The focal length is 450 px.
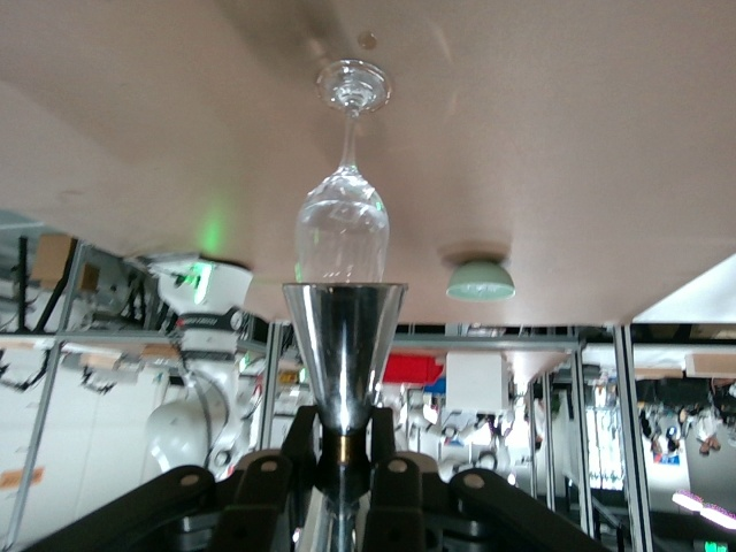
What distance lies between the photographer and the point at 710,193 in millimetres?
567

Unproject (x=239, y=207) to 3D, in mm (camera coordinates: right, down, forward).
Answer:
(-202, -112, 682)

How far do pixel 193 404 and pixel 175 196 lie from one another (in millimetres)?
424

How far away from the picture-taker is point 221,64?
1.272 feet

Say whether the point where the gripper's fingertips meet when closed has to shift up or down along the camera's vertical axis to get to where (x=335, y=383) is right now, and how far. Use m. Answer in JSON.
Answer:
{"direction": "up", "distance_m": 0.031}

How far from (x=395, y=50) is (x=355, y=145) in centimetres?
14.6

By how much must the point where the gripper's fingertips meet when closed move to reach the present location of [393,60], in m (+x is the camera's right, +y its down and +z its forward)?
(0.029, -0.248, 0.209)

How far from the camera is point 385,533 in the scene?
3.40 inches

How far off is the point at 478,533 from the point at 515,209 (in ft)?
1.93

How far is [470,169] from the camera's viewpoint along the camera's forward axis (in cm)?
53.8

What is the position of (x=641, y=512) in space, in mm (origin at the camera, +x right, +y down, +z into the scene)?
(752, 646, 1232)

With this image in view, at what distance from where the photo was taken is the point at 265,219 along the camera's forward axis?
0.72 metres

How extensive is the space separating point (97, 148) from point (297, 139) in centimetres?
25.1

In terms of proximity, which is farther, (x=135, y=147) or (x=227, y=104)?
(x=135, y=147)

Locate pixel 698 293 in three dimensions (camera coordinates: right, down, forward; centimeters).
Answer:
(77.4, 3.0, 104.6)

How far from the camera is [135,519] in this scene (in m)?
0.10

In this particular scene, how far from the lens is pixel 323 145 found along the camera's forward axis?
50.3cm

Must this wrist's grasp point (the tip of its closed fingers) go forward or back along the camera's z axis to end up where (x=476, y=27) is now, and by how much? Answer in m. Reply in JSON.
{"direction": "forward", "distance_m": 0.171}

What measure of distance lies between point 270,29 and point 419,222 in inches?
15.82

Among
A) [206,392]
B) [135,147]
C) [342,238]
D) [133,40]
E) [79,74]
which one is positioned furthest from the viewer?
[206,392]

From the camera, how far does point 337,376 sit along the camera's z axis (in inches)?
5.25

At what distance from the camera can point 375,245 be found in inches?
13.91

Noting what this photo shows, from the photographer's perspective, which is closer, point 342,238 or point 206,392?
point 342,238

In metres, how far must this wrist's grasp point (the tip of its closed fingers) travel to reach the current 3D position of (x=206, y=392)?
0.81

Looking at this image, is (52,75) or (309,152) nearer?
(52,75)

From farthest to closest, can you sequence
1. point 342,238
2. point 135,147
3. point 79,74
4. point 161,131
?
1. point 135,147
2. point 161,131
3. point 79,74
4. point 342,238

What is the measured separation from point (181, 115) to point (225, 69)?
0.10 meters
